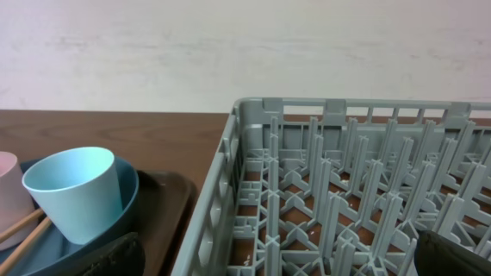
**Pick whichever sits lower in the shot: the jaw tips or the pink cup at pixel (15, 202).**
The jaw tips.

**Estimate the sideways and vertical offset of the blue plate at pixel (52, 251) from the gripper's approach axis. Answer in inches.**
Left by 9.0 inches, down by 5.5 inches.

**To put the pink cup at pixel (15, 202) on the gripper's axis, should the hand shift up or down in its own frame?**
Down.

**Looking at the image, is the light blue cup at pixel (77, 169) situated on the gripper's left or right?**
Left.

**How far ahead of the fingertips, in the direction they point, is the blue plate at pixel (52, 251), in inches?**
5.7 inches.

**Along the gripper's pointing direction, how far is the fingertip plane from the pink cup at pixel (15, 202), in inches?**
6.2 inches.

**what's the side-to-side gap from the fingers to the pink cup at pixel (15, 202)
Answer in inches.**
Left by 10.1 inches.

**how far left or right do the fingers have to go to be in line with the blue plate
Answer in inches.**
Left by 9.0 inches.

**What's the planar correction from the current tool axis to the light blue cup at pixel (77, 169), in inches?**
Left by 8.3 inches, down by 2.7 inches.

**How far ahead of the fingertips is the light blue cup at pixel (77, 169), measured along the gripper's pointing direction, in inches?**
7.5 inches.

